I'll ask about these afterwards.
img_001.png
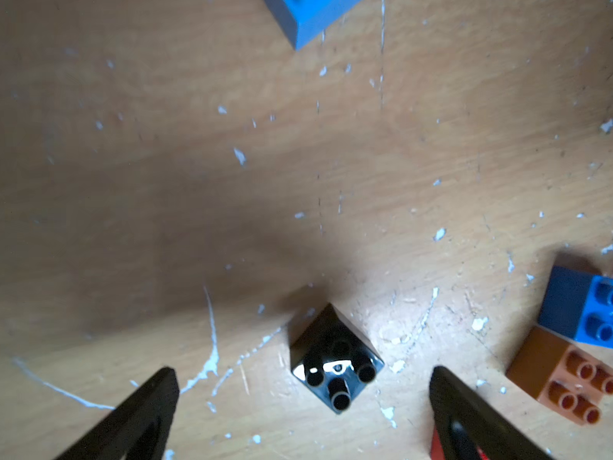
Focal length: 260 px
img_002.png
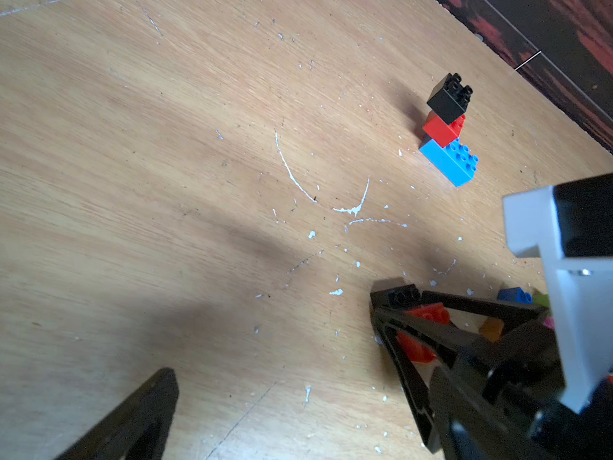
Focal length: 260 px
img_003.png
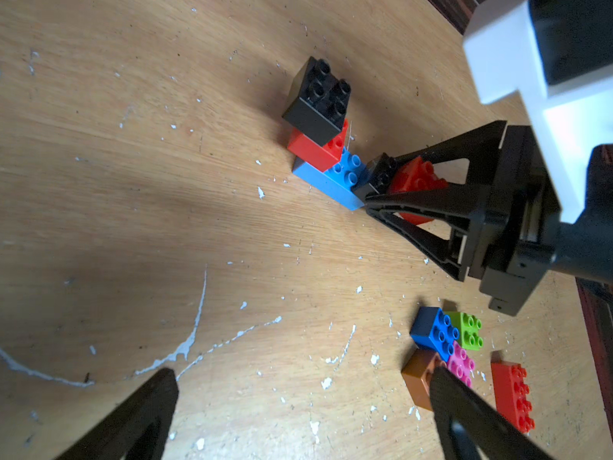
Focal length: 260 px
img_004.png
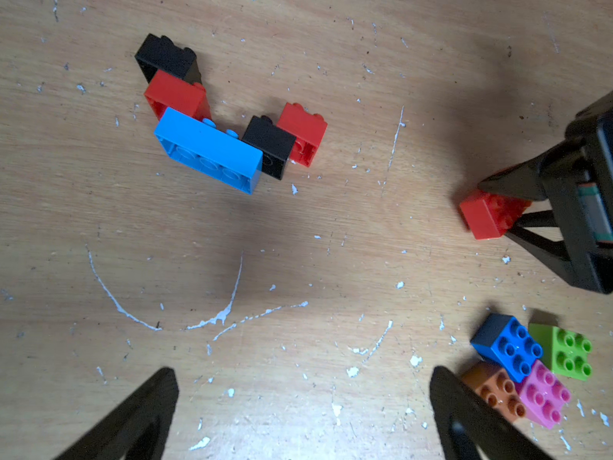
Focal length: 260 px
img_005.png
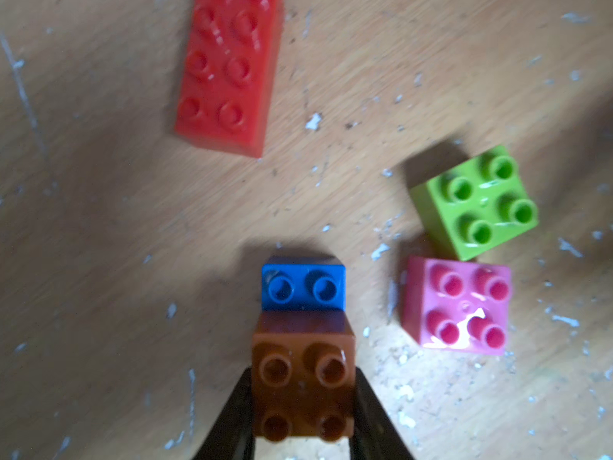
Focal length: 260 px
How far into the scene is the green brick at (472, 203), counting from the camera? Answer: 98mm
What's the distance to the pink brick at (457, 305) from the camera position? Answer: 97mm
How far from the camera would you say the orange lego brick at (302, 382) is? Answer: 79mm
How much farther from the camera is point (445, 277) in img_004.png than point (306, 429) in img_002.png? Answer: 55mm
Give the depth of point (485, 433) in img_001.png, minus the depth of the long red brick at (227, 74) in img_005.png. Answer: -28mm
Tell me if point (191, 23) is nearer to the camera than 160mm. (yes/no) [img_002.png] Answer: no
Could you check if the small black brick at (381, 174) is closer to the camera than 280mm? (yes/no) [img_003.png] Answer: yes
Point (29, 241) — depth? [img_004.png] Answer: 155mm
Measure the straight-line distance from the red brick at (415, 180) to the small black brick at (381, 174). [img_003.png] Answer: 25mm
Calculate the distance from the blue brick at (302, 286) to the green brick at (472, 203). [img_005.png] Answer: 68mm
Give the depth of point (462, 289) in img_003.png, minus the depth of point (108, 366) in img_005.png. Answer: 199mm
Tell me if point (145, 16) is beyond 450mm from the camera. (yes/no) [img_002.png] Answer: no
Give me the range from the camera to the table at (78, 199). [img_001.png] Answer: 116mm
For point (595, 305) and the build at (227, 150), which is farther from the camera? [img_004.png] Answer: point (595, 305)
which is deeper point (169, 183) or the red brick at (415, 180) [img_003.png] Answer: the red brick at (415, 180)
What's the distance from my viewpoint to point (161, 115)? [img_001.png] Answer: 117mm
